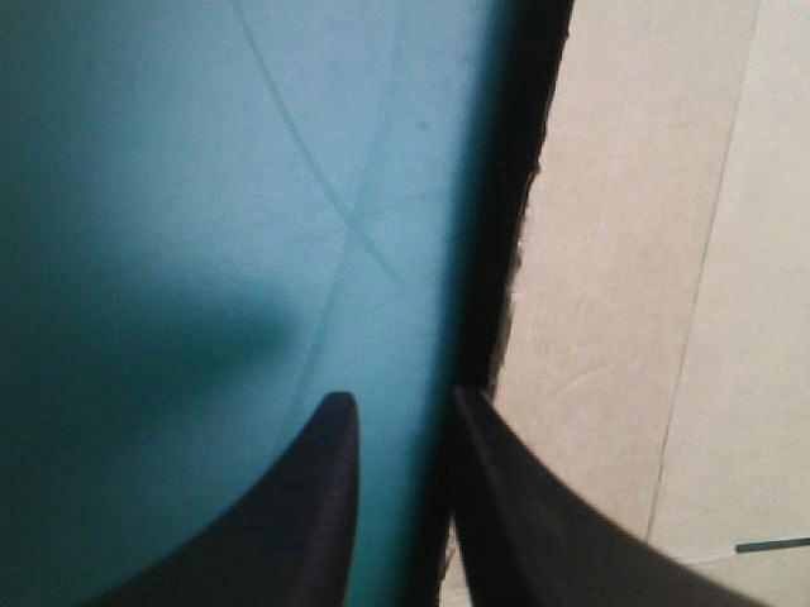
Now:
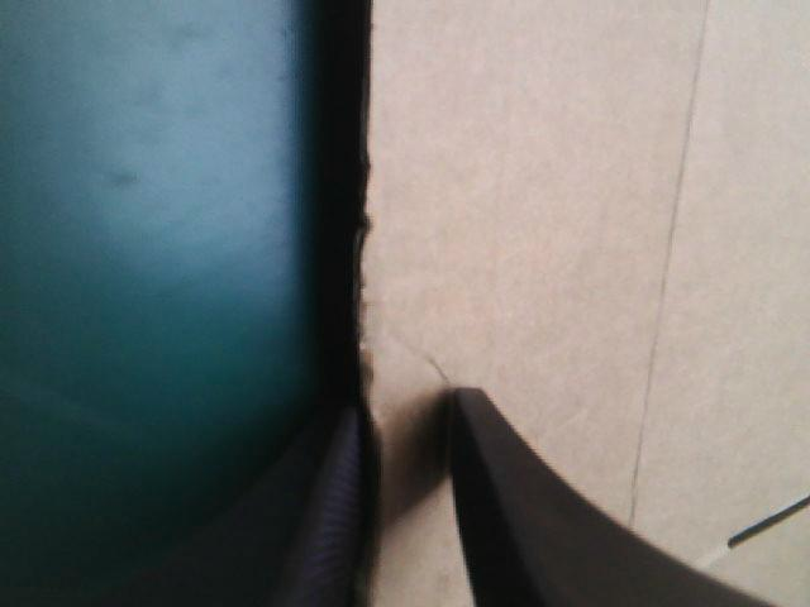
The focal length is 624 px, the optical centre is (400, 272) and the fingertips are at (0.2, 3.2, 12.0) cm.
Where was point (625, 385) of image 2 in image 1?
[664, 359]
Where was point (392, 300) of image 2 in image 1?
[540, 221]
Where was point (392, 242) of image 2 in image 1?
[548, 185]
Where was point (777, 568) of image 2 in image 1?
[778, 595]
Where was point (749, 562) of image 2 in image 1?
[753, 576]
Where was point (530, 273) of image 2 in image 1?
[616, 241]
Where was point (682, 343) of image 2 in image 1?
[707, 347]
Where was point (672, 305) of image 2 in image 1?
[701, 313]
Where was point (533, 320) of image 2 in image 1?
[614, 275]
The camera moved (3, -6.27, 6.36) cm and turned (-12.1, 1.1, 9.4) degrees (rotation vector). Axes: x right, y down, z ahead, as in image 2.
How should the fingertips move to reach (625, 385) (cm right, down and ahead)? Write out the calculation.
Match in image 1: (664, 359)
Lens distortion: small
Without the rotation = (664, 359) rotated by (12.1, -1.1, -9.4) degrees = (650, 184)
Parallax in y = 184 - 385 = -201 px
Pixels from centre = 184 - 272 = -88 px
Depth = (focal length * move down - pixels from centre * move ahead) / parallax = (624 * (-6.27) - (-88) * 6.36) / (-201) = (-3912.48 - (-559.68)) / (-201) = -3352.8 / (-201) = 16.7 cm
Right of the camera = (x - centre x) * depth / focal length = (625 - 400) * 16.7 / 624 = 6.0 cm
Down from the camera = (y - centre y) * depth / focal length = (385 - 272) * 16.7 / 624 = 3.0 cm
Offset = (right, down, depth) - fingertips = (6.0, 3.0, 16.7) - (0.2, 3.2, 12.0) = (5.8, -0.2, 4.7) cm
Between the fingers? no
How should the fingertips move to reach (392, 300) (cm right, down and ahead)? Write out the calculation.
Match in image 1: (540, 221)
Lens distortion: small
Without the rotation = (540, 221) rotated by (12.1, -1.1, -9.4) degrees = (512, 62)
Parallax in y = 62 - 300 = -238 px
Pixels from centre = 62 - 272 = -210 px
Depth = (focal length * move down - pixels from centre * move ahead) / parallax = (624 * (-6.27) - (-210) * 6.36) / (-238) = (-3912.48 - (-1335.6)) / (-238) = -2576.88 / (-238) = 10.8 cm
Right of the camera = (x - centre x) * depth / focal length = (392 - 400) * 10.8 / 624 = -0.1 cm
Down from the camera = (y - centre y) * depth / focal length = (300 - 272) * 10.8 / 624 = 0.5 cm
Offset = (right, down, depth) - fingertips = (-0.1, 0.5, 10.8) - (0.2, 3.2, 12.0) = (-0.3, -2.7, -1.2) cm
Between the fingers? no
